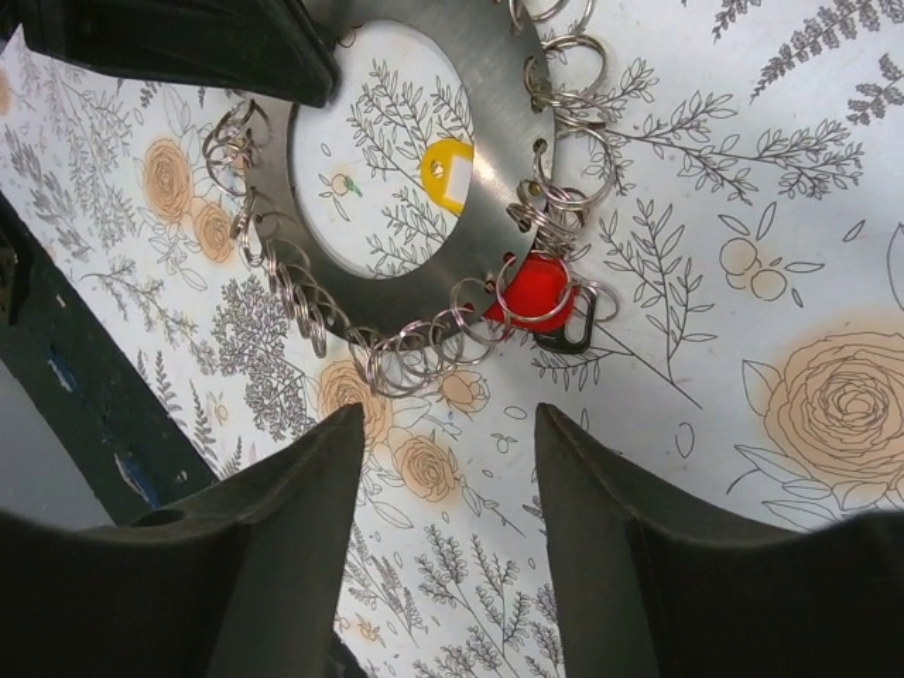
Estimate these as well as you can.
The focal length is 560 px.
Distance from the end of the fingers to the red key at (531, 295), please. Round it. Around 0.05 m, I'd say.
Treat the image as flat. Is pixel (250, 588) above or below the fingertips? In the image, pixel (250, 588) is below the fingertips.
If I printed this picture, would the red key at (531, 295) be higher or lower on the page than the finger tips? In the picture, the red key at (531, 295) appears higher than the finger tips.
